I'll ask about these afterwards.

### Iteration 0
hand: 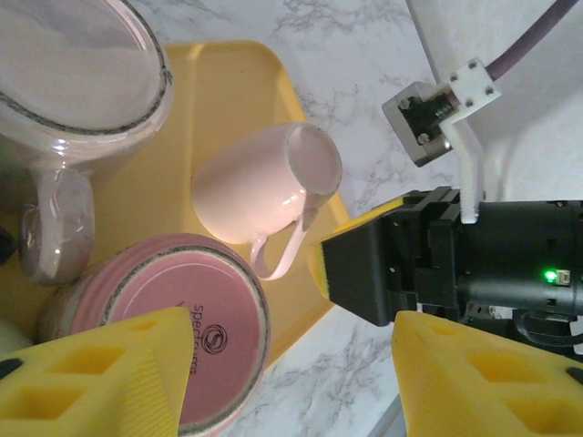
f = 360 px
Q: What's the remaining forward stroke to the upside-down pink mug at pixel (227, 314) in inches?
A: 1.9

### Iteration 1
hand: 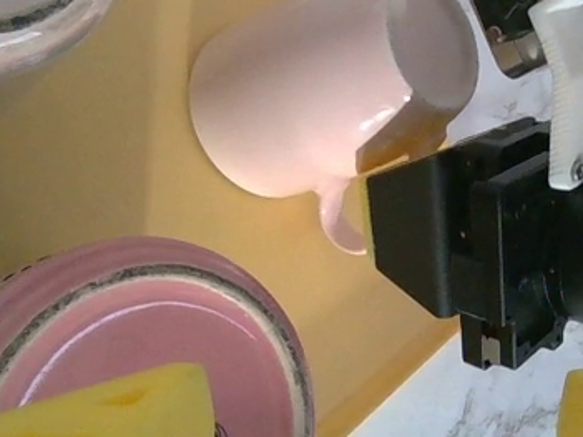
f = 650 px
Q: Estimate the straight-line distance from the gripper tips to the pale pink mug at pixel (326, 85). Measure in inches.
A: 5.9
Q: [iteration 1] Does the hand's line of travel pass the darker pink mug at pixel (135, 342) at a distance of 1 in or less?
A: No.
